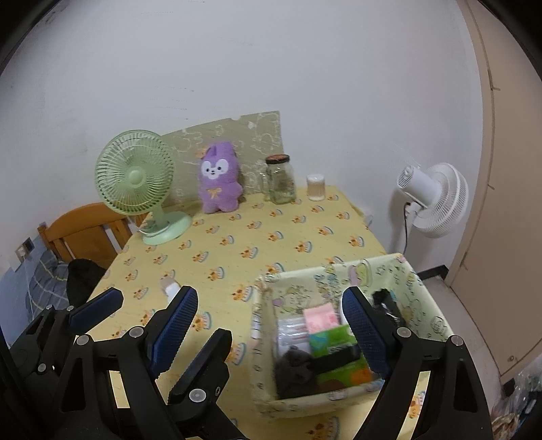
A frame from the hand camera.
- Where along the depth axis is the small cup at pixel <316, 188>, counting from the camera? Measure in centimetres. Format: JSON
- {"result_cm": 60.5}
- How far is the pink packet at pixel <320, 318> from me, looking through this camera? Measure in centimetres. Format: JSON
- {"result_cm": 24.0}
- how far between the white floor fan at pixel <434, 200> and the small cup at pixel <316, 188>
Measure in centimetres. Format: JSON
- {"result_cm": 43.0}
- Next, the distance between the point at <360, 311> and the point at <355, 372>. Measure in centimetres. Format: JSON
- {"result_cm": 12.6}
